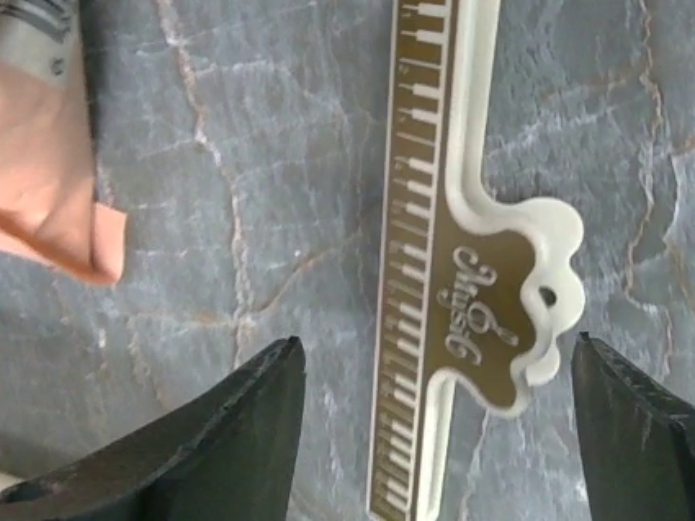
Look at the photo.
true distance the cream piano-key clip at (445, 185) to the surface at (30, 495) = 3.7 inches
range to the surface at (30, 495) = 3.1 inches
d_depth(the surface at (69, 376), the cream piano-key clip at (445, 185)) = 3.6 inches
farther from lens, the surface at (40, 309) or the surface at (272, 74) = the surface at (40, 309)
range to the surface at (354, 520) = 8.1 inches
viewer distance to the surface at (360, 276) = 7.0 inches
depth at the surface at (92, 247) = 8.2 inches
